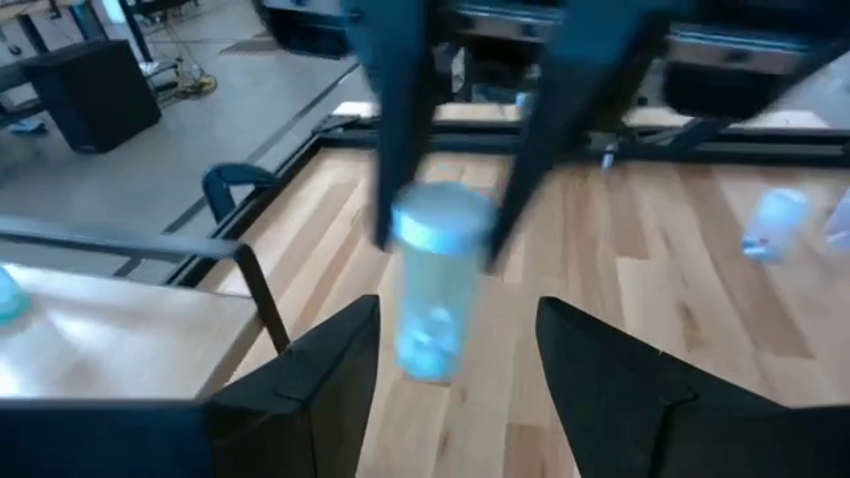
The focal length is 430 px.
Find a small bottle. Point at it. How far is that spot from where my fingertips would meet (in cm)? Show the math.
Where the fingertips would meet: at (467, 317), depth ≈ 11.0 cm
Small bottle: at (777, 218), depth ≈ 38.0 cm
Forward = object depth − fingertip depth = 38.0 − 11.0 = 27.0 cm
Right of the fingertips ≈ 30.3 cm
Down from the fingertips ≈ -4.1 cm
Distance = √(forward² + right² + down²) = √(27.0² + 30.3² + (-4.1)²) = 40.8 cm
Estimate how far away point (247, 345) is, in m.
0.194
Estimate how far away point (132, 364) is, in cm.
18.1
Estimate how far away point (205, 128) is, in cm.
290.6
